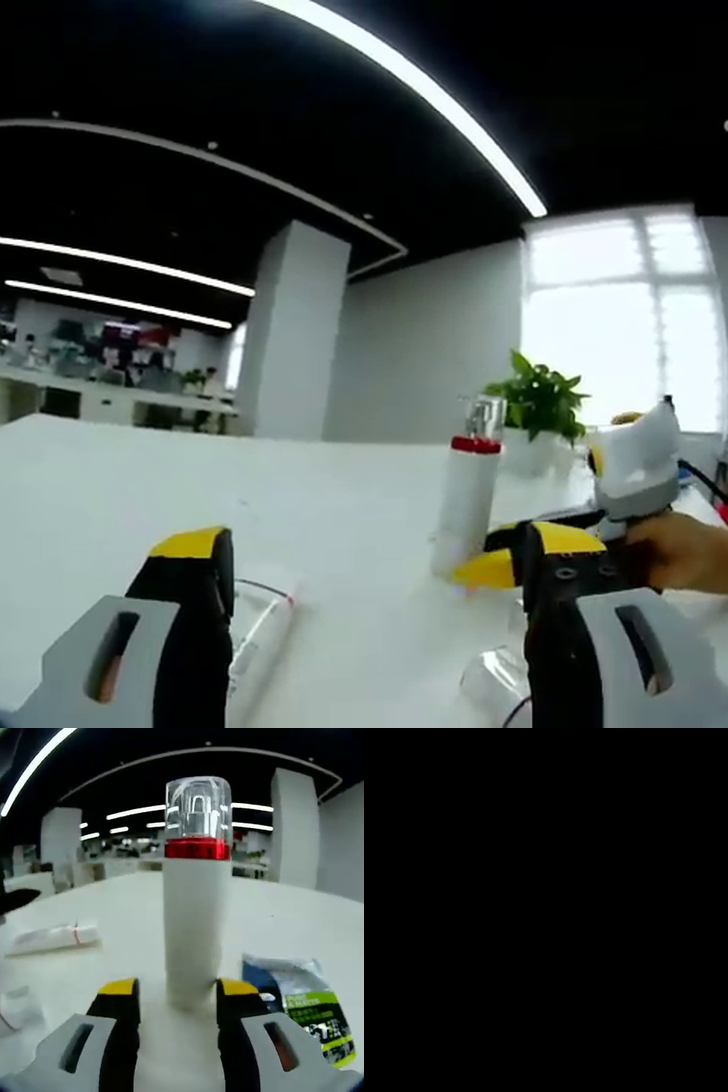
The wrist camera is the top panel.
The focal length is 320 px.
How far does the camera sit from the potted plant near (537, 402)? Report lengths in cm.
85.2cm

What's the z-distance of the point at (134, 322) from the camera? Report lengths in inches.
159.9in

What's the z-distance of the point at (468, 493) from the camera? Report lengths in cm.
22.8cm

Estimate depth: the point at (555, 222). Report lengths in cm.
226.5cm

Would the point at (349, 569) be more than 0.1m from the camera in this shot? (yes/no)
yes

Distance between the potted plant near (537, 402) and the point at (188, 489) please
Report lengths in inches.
35.5in

